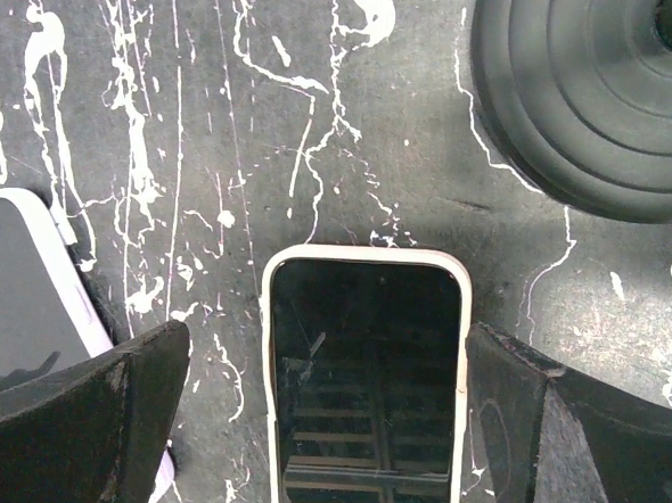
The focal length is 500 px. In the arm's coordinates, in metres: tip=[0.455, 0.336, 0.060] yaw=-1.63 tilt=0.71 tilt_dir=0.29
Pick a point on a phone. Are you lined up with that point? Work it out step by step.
Phone: pixel (366, 306)
Going straight down, the gripper lands at: (352, 306)
Offset right in the image: about 0.004 m
Offset up in the image: about -0.001 m
Image right, in the arm's axes = (cos(yaw), sin(yaw)) = (cos(-1.63), sin(-1.63)) = (-0.059, -0.998)
Image up, in the arm's axes = (-sin(yaw), cos(yaw)) = (0.998, -0.059)
Move = offset right * image right + offset up * image up = 0.004 * (-0.059, -0.998) + (-0.001) * (0.998, -0.059) = (-0.001, -0.004) m
Target = tip + move = (0.455, 0.336) + (-0.001, -0.004) = (0.454, 0.332) m
Length of the move = sqrt((-0.001)^2 + (-0.004)^2) = 0.004 m
Lined up (within 0.02 m)? 0.004 < 0.02, so yes
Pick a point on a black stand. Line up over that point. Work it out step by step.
Black stand: pixel (661, 130)
Going straight down, the gripper lands at: (352, 306)
Offset right in the image: about 0.090 m
Offset up in the image: about 0.058 m
Image right, in the arm's axes = (cos(yaw), sin(yaw)) = (cos(-1.63), sin(-1.63)) = (-0.059, -0.998)
Image up, in the arm's axes = (-sin(yaw), cos(yaw)) = (0.998, -0.059)
Move = offset right * image right + offset up * image up = 0.090 * (-0.059, -0.998) + 0.058 * (0.998, -0.059) = (0.053, -0.093) m
Target = tip + move = (0.455, 0.336) + (0.053, -0.093) = (0.508, 0.243) m
Length of the move = sqrt(0.053^2 + (-0.093)^2) = 0.107 m
Already lined up (within 0.02 m)? 0.107 >= 0.02, so no
